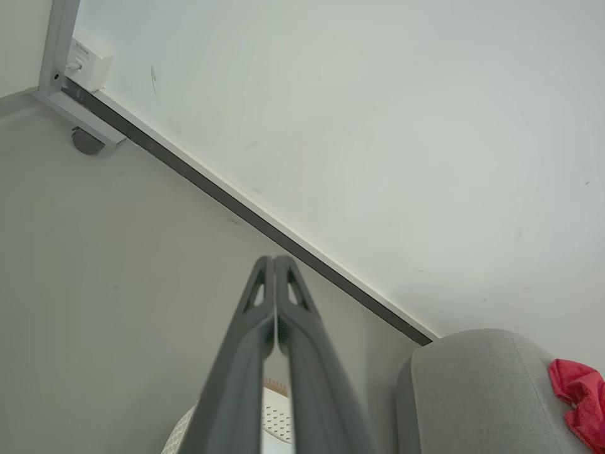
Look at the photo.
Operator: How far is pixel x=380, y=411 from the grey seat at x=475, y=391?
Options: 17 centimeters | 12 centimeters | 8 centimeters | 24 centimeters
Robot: 24 centimeters
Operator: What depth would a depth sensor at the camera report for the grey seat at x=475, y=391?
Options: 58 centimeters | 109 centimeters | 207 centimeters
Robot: 58 centimeters
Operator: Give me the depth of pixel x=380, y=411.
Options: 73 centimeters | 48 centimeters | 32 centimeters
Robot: 73 centimeters
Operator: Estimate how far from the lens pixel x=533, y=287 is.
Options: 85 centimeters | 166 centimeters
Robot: 85 centimeters
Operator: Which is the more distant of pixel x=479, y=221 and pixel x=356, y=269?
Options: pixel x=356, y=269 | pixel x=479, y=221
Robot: pixel x=356, y=269
